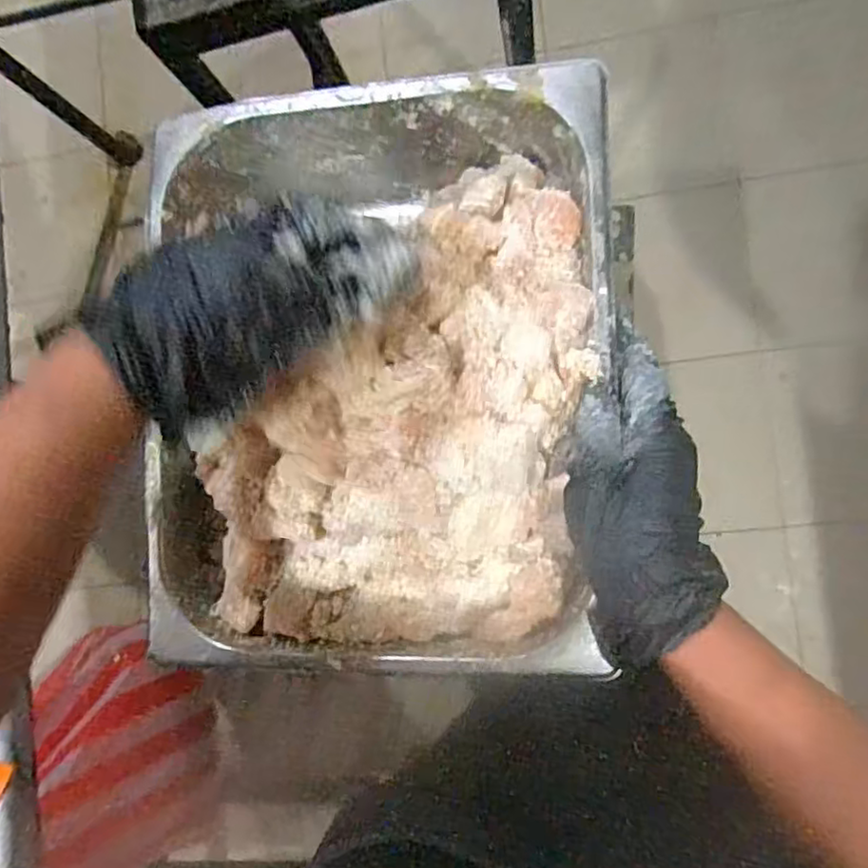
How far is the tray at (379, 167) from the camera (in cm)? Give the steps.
Edge pixels: (375, 81), (379, 669)
True span ≈ 32.1 cm
Span in the image = √((379 − 375)² + (669 − 81)²) = 588 px
Focal length ≈ 660 px
Depth = focal length × true span ÷ span in the image = 660 × 32.1 ÷ 588 = 36.0 cm
